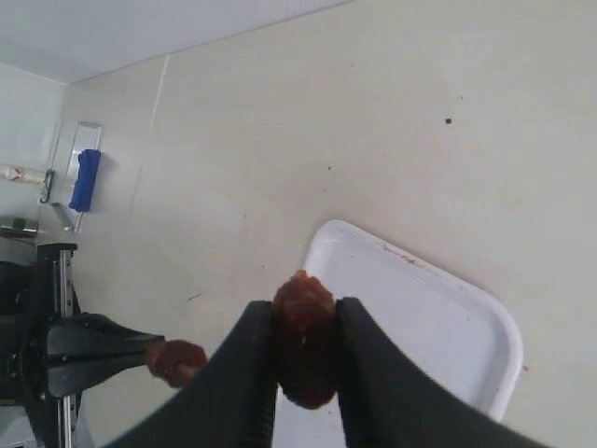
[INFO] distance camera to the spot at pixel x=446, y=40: 34 centimetres
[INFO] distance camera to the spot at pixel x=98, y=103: 132 centimetres
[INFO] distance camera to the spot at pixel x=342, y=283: 37 centimetres
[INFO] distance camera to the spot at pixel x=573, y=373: 23 centimetres
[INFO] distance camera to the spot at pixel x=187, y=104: 74 centimetres
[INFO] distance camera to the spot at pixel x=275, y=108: 51 centimetres
